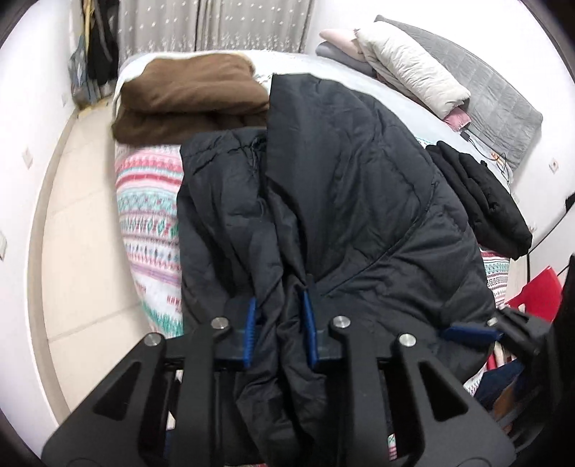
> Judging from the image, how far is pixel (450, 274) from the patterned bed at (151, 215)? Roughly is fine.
Roughly 0.31 metres in a straight line.
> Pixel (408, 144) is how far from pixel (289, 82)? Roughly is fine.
approx 0.12 metres
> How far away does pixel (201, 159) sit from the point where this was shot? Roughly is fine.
Around 0.15 metres.
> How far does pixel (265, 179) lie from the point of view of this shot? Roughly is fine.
I'd say 0.14 metres.
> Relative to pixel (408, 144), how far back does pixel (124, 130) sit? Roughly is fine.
Estimated 0.11 metres.
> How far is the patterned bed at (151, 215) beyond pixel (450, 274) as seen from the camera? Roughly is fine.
Depth difference is 0.09 metres.
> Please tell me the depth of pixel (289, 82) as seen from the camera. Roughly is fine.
Roughly 0.15 metres from the viewpoint.
